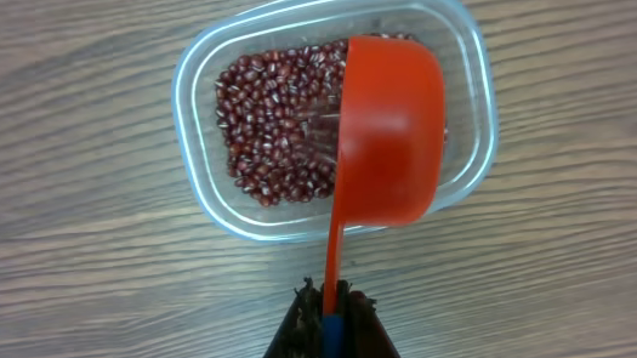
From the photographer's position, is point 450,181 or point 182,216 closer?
point 450,181

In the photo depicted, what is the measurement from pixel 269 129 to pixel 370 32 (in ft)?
0.268

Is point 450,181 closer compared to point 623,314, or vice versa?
point 450,181

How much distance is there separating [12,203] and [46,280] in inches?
2.26

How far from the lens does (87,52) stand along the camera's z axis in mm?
263

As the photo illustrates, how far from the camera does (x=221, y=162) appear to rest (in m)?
0.227

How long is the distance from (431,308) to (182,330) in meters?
0.179

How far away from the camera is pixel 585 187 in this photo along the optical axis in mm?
273

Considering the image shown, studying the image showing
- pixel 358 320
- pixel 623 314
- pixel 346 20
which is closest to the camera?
pixel 358 320

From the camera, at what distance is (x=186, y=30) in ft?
0.854

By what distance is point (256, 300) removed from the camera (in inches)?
11.21

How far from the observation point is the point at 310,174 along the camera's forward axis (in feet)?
0.766

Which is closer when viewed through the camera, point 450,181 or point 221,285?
point 450,181

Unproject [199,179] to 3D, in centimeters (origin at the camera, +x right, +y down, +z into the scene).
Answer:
(-5.9, 0.0, 19.9)

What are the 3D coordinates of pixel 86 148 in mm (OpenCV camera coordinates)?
(-154, -21, 271)

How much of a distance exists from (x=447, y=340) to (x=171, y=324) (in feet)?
0.654

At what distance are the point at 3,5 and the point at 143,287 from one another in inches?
8.04

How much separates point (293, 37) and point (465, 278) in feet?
0.671

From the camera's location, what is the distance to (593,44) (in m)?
0.259

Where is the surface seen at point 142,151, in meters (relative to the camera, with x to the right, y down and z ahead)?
(-0.118, -0.019, 0.271)

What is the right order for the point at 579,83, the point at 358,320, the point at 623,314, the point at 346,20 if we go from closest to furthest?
the point at 358,320
the point at 346,20
the point at 579,83
the point at 623,314

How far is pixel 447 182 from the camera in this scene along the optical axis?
205mm

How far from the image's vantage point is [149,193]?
0.902 ft
